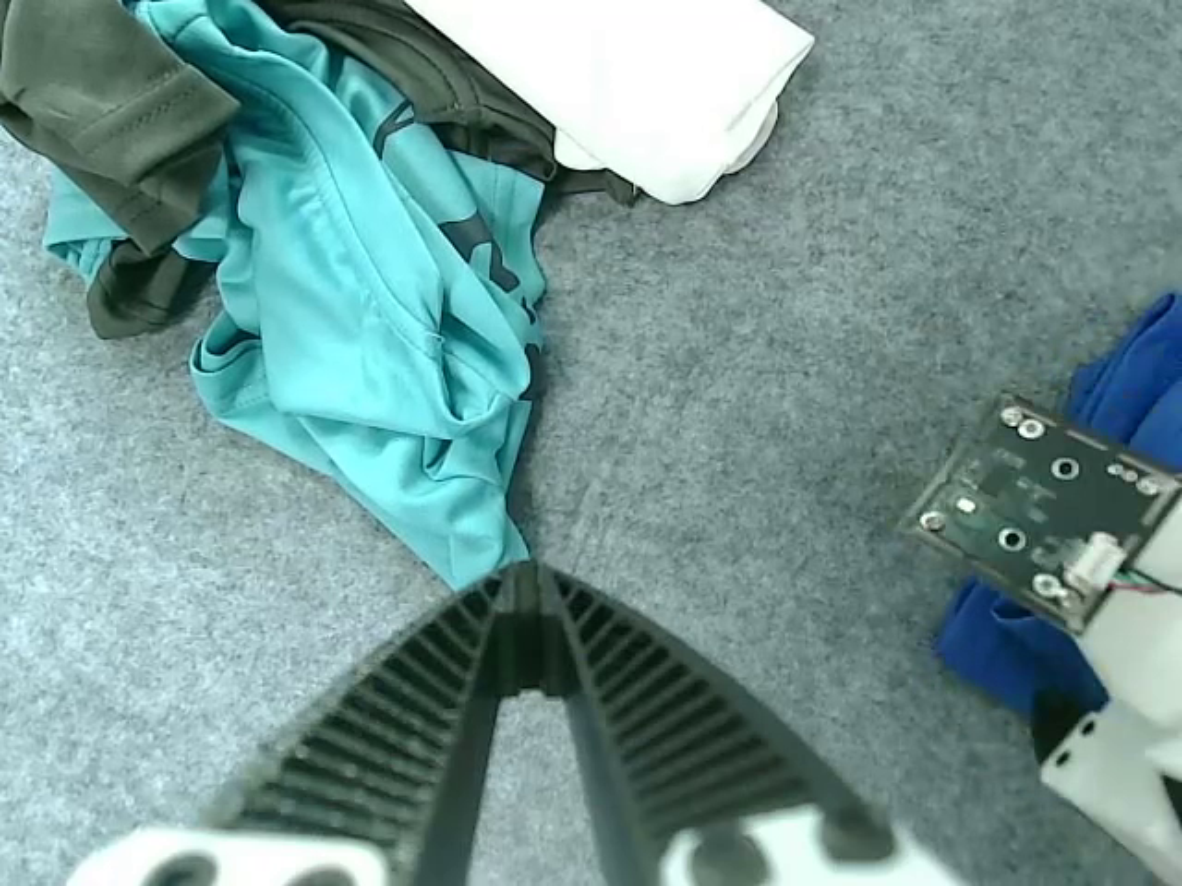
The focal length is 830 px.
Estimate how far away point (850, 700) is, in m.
0.289
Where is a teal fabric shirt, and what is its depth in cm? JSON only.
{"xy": [375, 333], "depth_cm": 27.7}
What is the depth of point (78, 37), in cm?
21.8
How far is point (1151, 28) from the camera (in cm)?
32.1
